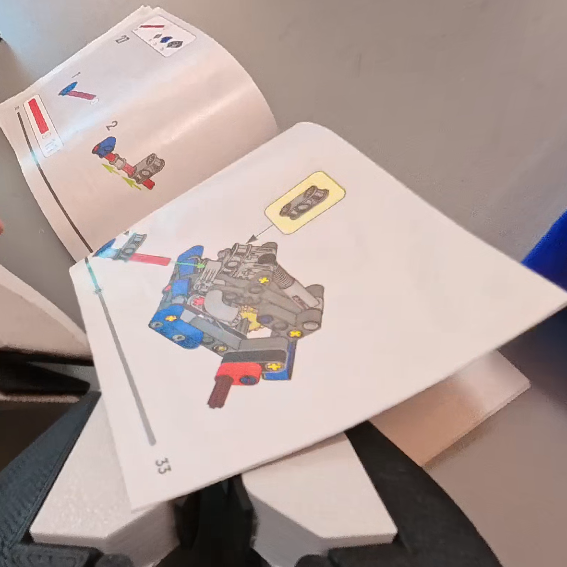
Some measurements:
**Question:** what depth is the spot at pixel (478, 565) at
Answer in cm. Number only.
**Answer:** 6.0

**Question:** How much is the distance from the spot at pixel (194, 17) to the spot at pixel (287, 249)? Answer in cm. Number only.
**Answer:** 18.4

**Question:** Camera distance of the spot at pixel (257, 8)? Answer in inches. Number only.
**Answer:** 9.0

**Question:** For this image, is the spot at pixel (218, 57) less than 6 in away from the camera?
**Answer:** no

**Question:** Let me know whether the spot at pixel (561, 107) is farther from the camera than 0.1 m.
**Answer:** yes

